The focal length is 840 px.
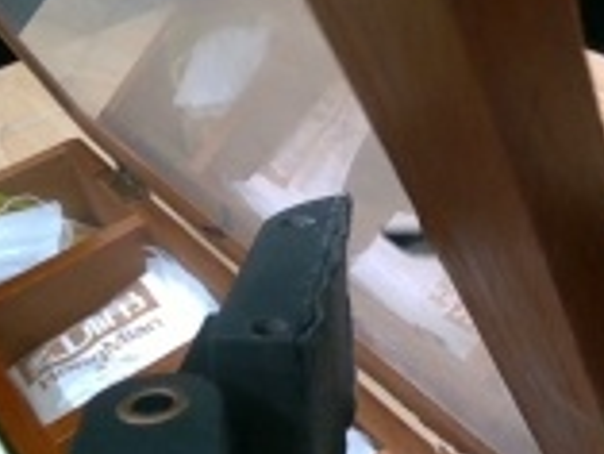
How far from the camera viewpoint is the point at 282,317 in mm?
76

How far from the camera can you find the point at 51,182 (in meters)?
0.312

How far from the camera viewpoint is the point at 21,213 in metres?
0.301

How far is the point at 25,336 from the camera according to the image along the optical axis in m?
0.263

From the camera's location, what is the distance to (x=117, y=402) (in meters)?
0.071

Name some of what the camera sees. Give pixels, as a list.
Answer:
- raised glass lid (463, 121)

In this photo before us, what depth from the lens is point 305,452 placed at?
0.248 feet
